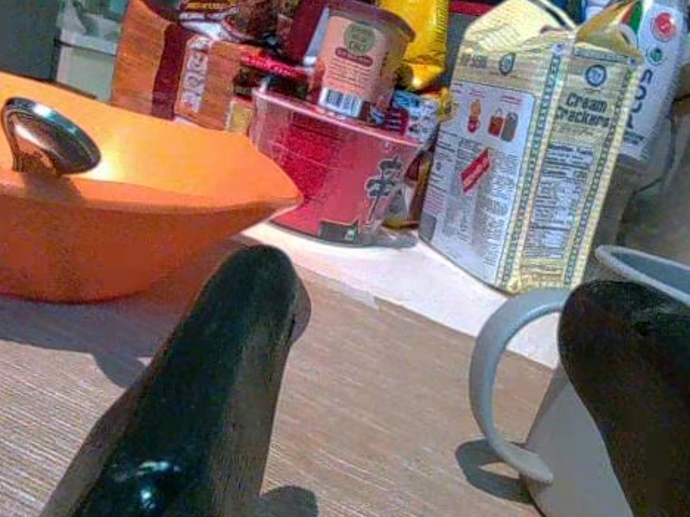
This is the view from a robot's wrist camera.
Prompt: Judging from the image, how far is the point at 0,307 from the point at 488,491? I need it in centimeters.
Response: about 17.1 centimetres

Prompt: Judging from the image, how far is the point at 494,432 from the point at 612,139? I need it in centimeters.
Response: about 30.7 centimetres

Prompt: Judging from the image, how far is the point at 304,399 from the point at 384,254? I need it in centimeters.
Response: about 24.9 centimetres

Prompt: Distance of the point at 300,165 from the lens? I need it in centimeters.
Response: about 40.4 centimetres

